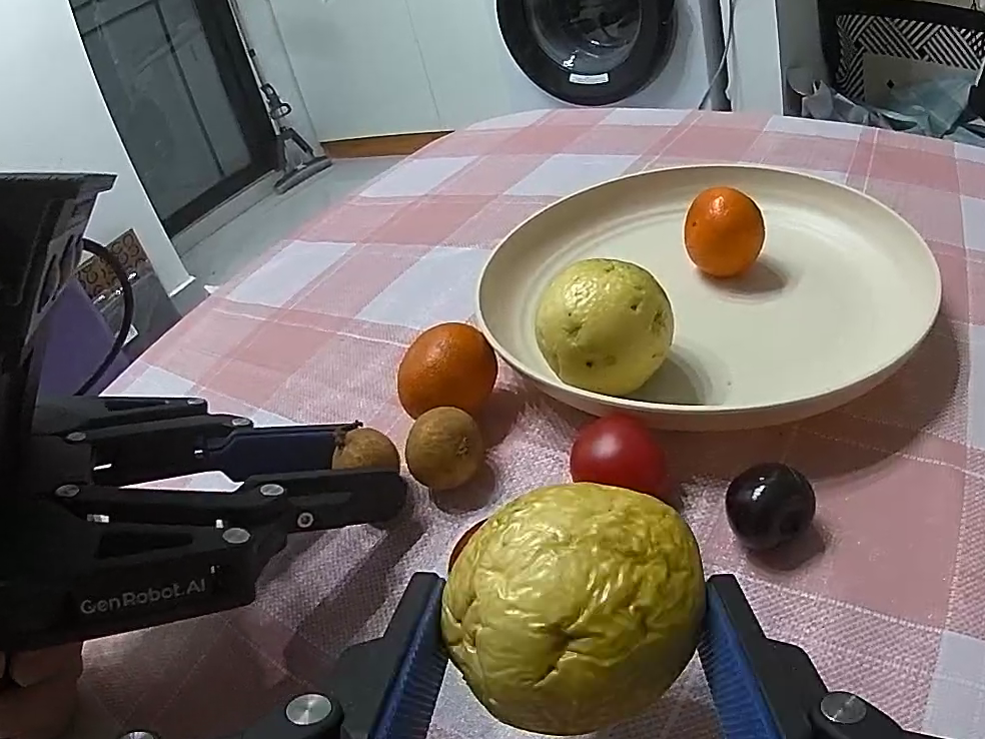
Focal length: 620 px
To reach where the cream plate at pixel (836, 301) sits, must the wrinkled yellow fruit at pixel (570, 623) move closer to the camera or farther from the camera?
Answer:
farther
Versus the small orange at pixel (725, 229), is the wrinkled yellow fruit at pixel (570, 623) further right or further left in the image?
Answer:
left
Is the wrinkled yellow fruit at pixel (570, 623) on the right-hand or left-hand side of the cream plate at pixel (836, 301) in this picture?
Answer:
left
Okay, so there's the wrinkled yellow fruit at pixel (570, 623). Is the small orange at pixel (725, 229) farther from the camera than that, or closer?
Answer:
farther
